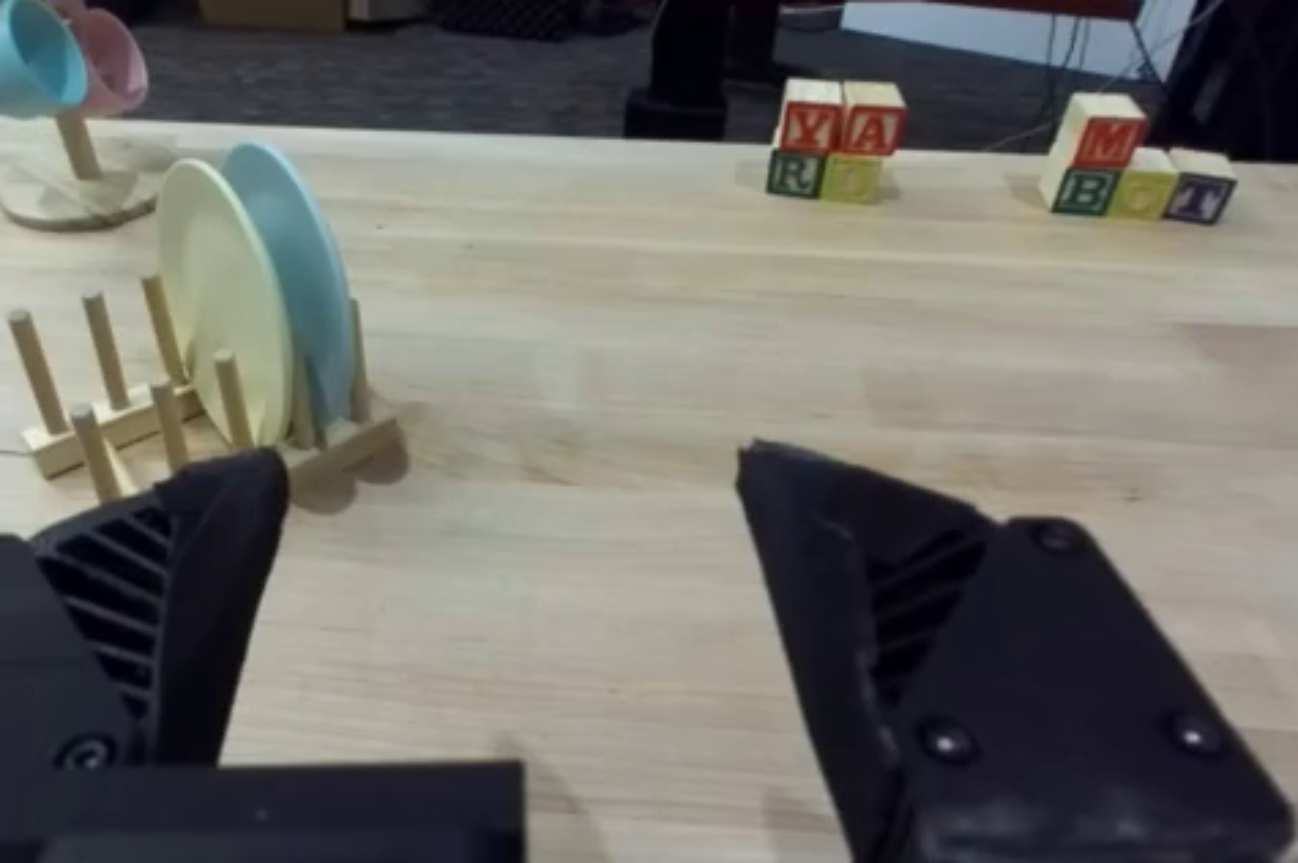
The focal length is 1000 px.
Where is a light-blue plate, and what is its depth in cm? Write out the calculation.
Location: (260, 176)
Edges: (254, 143), (349, 393)
Apparent size = √((349 - 254)² + (393 - 143)²) = 267 px
True size ≈ 9.8 cm
Depth = focal length × true size / apparent size = 1000 × 9.8 / 267 = 36.7 cm
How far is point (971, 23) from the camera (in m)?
2.774
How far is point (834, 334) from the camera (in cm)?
47.9
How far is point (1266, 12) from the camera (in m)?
1.592
